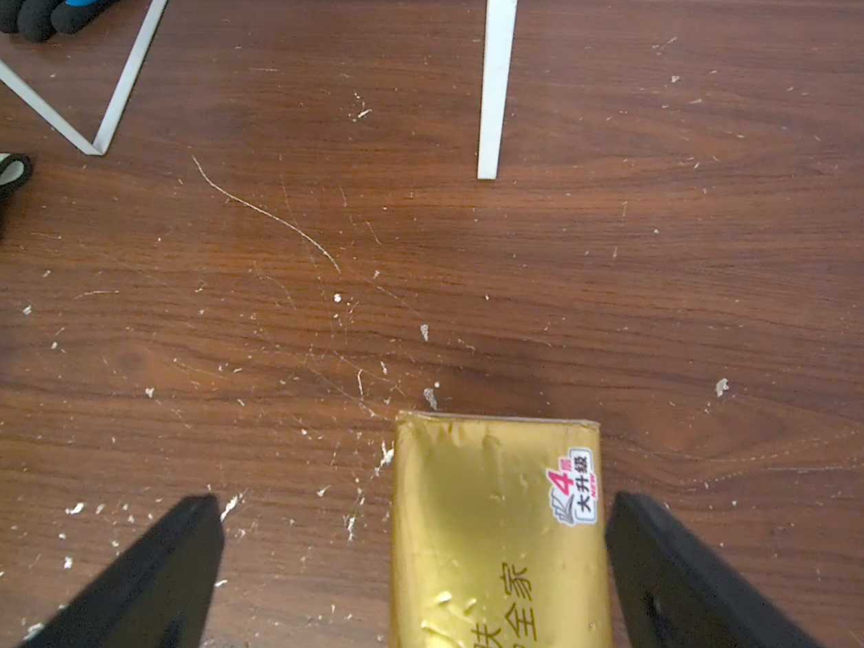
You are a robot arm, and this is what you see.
Say whether the gold box @ (500, 558) is less than 0.059 m from the pincer tips.
(A) Yes (B) No

(B) No

